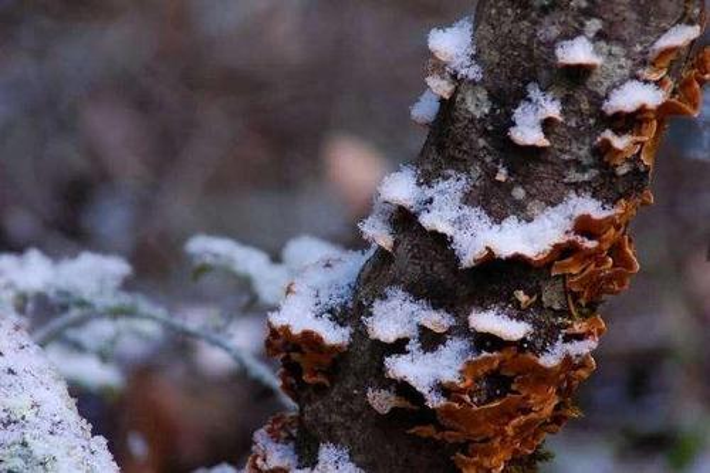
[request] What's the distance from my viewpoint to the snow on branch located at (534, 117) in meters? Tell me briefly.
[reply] The snow on branch located at (534, 117) lies at roughly 0.553 m from the camera.
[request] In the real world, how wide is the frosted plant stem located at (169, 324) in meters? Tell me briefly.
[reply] The breadth of the frosted plant stem located at (169, 324) is about 0.005 m.
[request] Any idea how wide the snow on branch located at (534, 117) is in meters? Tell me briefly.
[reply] Width-wise, the snow on branch located at (534, 117) comes in at 0.018 m.
